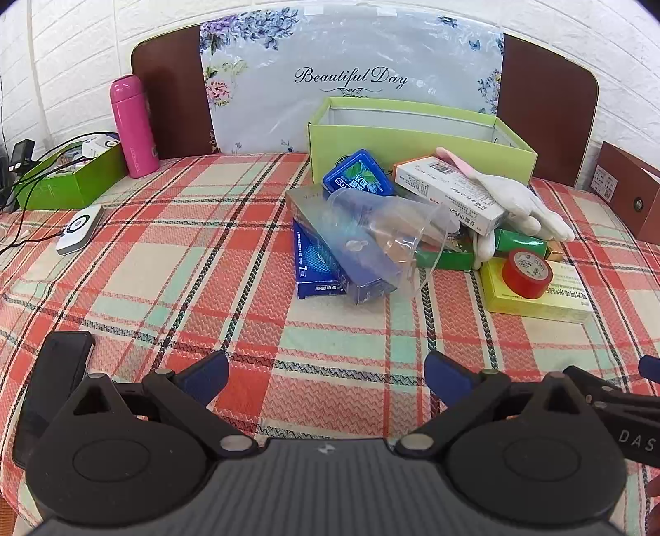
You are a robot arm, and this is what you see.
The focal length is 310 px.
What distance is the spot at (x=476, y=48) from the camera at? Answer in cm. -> 32.0 centimeters or so.
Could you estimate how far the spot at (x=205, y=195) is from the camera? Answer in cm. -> Roughly 37.9 centimeters.
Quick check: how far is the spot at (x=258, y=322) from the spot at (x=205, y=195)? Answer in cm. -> ~23.3 centimeters
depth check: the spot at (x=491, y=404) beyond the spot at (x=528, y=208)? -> no
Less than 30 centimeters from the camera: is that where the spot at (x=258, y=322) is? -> yes
